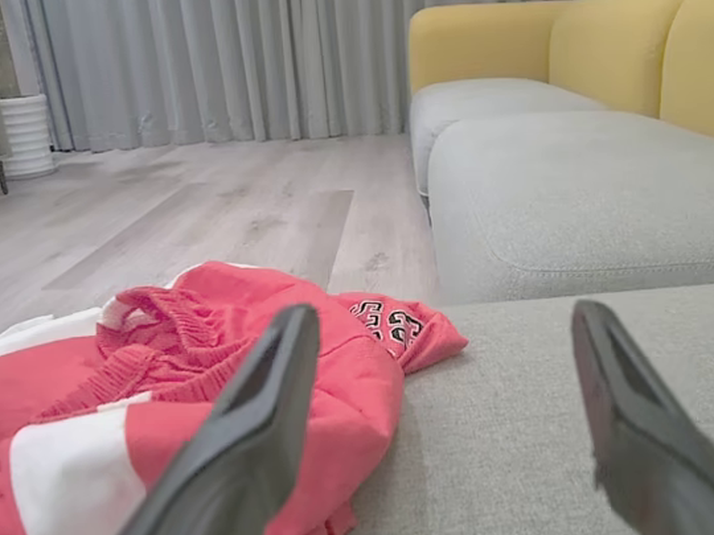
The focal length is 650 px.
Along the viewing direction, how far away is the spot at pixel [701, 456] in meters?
~0.069 metres
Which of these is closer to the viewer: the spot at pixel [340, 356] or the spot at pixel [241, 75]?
the spot at pixel [340, 356]
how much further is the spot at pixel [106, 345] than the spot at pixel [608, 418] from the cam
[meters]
~0.293 metres
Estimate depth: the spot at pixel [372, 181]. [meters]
~2.658 metres
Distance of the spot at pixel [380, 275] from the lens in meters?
~1.622 metres
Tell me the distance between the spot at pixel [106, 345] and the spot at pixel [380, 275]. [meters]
~1.264 metres
